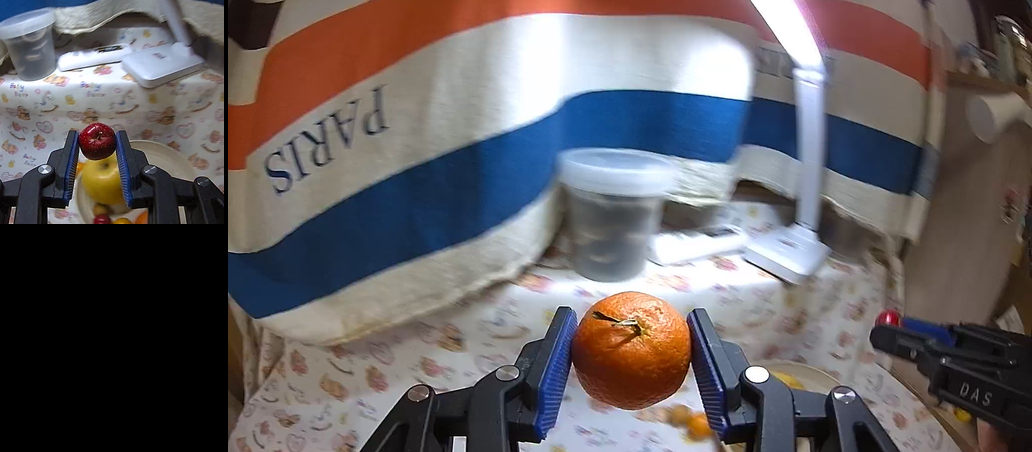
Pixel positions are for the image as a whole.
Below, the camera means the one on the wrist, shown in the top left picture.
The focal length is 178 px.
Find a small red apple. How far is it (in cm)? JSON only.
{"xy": [97, 145], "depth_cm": 10.9}
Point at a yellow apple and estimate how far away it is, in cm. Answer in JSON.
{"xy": [101, 184], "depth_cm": 20.3}
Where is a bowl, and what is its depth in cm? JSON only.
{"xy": [167, 155], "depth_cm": 28.5}
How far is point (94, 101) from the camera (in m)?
0.282
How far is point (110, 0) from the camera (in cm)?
26.7
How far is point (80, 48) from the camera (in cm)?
34.3
